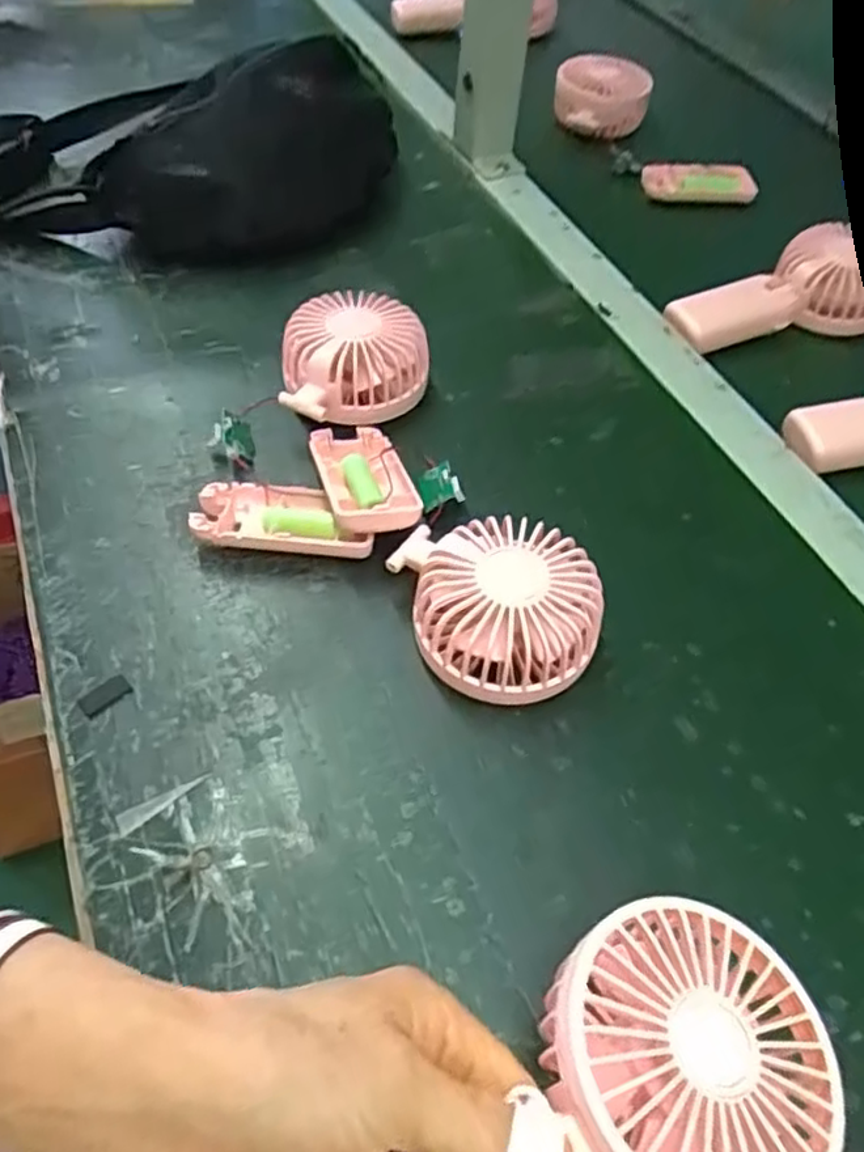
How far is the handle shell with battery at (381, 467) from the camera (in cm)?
44.1
